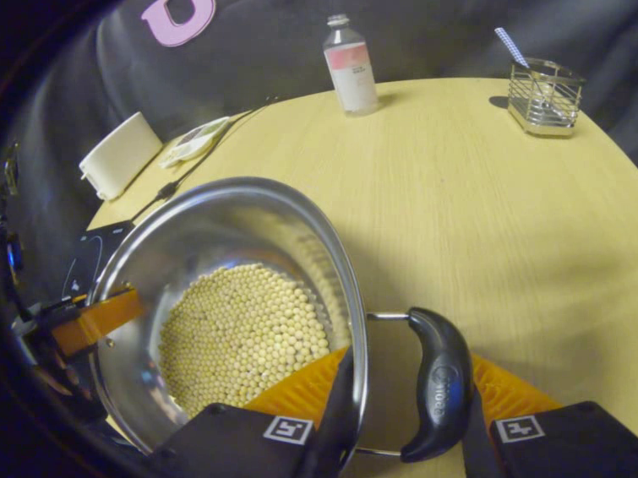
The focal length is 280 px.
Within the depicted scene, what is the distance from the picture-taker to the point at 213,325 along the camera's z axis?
0.231 meters

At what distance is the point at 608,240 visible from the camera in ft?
0.449

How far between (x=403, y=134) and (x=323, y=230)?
24.8cm

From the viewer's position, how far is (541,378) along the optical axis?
111 millimetres

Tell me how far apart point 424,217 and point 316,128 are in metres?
0.268

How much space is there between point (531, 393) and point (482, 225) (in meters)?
0.170

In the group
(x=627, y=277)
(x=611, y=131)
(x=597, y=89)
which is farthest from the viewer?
(x=611, y=131)

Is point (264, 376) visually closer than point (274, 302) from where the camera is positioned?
Yes

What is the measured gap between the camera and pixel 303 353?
18.6cm

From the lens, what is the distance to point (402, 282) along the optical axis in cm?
19.7

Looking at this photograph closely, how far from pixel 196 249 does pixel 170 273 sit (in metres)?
0.046

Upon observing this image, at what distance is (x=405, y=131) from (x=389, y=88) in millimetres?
207

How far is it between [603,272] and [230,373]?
329 mm

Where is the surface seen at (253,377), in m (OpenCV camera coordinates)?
(-0.061, 0.121, 0.187)

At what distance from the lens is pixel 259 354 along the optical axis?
200 mm

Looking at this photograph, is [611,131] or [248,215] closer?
[248,215]

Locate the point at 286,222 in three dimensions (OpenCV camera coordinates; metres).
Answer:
(-0.023, -0.013, 0.190)

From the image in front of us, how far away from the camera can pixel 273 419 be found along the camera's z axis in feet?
0.236

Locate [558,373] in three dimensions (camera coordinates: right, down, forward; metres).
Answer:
(0.149, 0.107, 0.107)

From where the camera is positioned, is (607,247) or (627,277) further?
(607,247)

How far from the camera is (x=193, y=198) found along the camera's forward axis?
22.8 centimetres

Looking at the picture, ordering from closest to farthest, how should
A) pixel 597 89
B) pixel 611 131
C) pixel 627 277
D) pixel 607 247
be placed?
pixel 627 277
pixel 607 247
pixel 597 89
pixel 611 131

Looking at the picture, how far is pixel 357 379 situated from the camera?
0.323 ft
